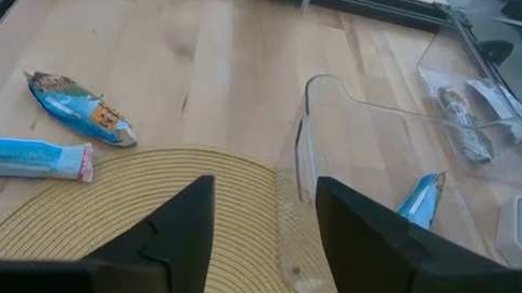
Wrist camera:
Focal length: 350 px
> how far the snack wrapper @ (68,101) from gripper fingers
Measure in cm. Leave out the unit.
28.6
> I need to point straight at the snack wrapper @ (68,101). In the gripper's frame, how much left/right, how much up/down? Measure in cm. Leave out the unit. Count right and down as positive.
[-17.0, 2.8]
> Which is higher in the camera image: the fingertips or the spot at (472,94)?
the spot at (472,94)
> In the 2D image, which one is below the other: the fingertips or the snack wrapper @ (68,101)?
the fingertips
